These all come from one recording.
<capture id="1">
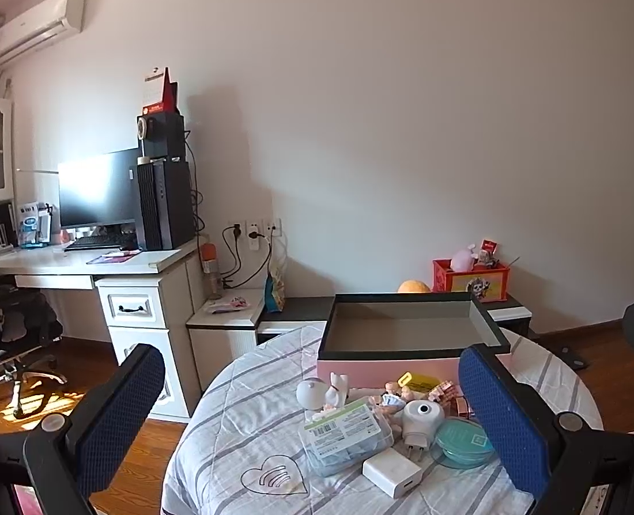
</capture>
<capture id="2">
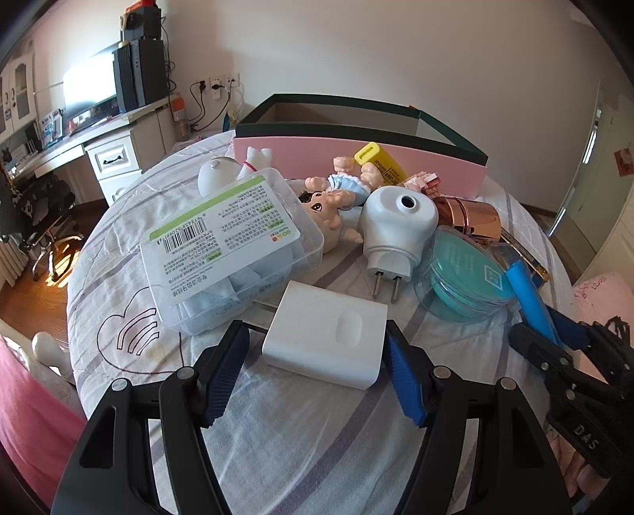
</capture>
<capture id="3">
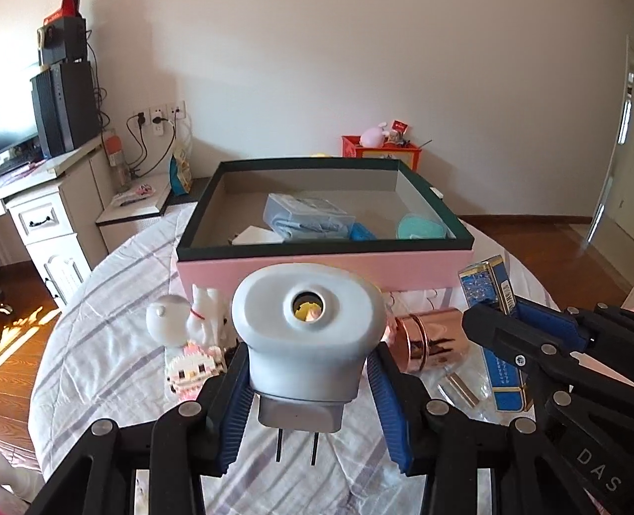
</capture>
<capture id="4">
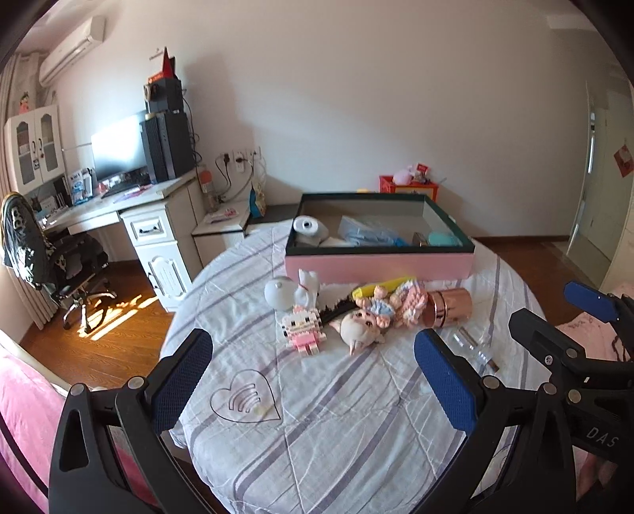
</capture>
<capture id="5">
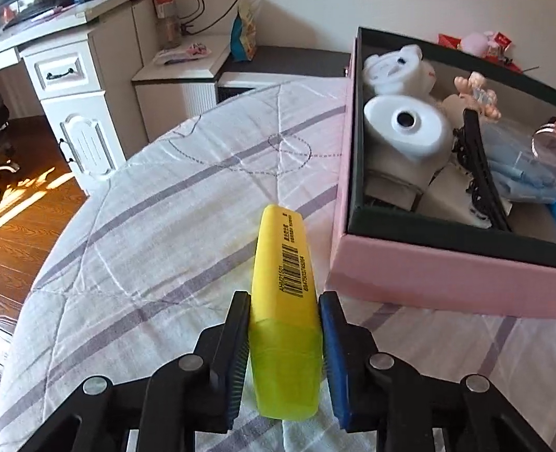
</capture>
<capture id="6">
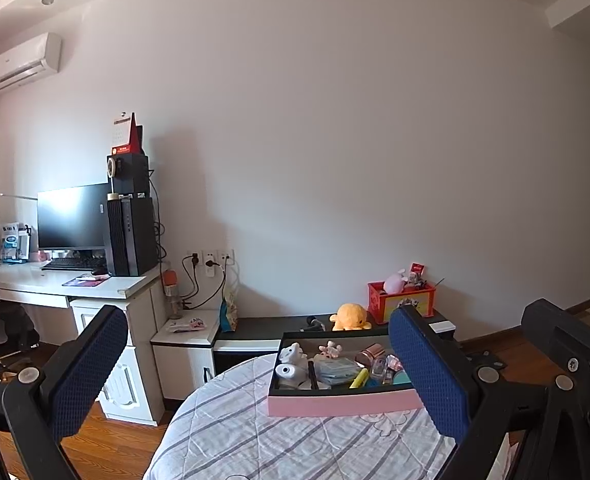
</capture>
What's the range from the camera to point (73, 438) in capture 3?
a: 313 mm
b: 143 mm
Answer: b
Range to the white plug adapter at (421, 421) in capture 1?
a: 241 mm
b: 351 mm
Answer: b
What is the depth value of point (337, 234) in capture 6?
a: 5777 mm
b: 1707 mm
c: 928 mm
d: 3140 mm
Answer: b
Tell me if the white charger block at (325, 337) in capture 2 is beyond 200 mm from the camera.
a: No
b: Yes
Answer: a
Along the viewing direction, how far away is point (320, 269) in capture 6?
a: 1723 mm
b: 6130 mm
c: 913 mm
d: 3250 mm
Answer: a
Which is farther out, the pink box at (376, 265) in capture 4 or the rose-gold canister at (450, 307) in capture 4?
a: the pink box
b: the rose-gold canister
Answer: a
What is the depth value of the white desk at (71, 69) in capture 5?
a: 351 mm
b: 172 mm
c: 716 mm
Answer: c
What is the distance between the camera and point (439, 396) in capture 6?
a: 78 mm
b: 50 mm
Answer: a
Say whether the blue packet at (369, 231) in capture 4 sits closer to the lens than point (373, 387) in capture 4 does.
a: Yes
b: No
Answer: b
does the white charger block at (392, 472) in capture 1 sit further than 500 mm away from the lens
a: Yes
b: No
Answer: b
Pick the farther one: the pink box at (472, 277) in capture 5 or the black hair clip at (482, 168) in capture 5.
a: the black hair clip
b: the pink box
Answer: a
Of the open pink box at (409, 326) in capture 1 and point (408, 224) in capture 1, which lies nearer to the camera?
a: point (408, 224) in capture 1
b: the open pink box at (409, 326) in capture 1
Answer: b
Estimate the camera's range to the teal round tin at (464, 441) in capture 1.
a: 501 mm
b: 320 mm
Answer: b
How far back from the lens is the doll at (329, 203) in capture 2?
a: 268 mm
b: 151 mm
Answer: b
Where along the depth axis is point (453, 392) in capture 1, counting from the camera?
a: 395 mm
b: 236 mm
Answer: a
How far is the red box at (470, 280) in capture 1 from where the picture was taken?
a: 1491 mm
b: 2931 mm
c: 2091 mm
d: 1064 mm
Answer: a
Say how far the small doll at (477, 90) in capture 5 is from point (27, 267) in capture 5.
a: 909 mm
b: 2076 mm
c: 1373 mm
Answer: c
